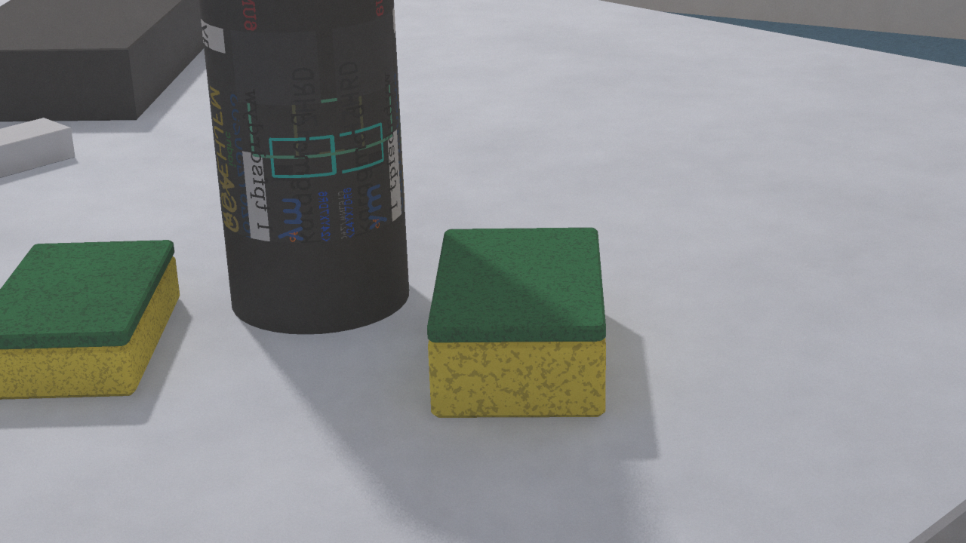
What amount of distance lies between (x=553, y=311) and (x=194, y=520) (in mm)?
143

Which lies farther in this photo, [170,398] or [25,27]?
[25,27]

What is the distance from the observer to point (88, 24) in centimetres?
91.4

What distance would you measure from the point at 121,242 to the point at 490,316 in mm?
188

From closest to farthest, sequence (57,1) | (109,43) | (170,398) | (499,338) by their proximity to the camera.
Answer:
1. (499,338)
2. (170,398)
3. (109,43)
4. (57,1)

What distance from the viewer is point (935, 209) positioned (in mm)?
694

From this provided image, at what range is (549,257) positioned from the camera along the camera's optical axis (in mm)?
557

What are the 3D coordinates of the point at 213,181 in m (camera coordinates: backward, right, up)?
(-0.763, -0.142, 0.048)

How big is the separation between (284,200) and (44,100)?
366mm

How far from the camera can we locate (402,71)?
0.957 metres

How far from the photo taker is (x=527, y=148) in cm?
79.9

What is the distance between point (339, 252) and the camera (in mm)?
574

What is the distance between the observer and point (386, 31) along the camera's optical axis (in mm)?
561

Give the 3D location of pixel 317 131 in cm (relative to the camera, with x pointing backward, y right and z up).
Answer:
(-55.2, -6.3, 5.4)

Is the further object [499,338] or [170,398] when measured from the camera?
[170,398]

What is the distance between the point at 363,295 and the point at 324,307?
0.055 ft

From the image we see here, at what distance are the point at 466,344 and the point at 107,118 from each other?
44.3 centimetres

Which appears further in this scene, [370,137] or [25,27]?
[25,27]

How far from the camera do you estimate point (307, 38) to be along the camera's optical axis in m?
0.538

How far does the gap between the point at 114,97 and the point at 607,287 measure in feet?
1.262

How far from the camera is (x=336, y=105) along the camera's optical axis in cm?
55.1

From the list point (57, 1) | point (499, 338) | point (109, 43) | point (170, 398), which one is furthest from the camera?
point (57, 1)

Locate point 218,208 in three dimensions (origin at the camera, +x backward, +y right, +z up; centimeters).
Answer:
(-72.4, -13.3, 3.2)
